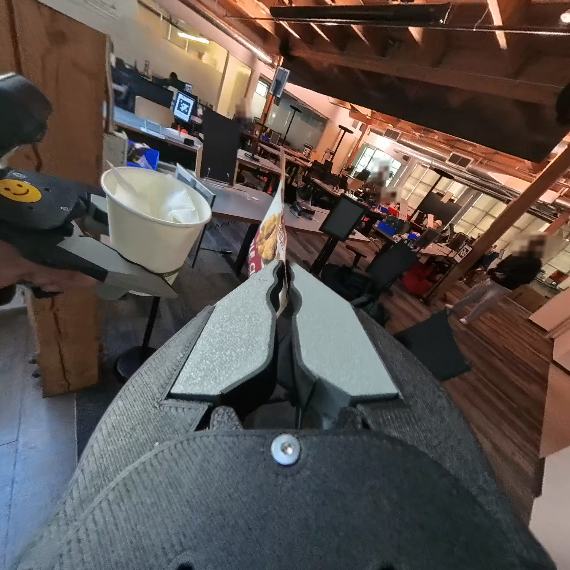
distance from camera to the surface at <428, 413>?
About 0.06 m.

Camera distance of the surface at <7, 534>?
Somewhere near 0.77 m.

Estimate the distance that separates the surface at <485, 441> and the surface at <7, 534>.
That's roughly 3.01 m.

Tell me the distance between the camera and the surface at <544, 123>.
I'd estimate 3.25 m.

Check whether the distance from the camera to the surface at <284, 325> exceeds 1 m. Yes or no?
Yes.

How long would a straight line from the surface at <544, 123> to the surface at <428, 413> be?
I'd say 5.22 m.

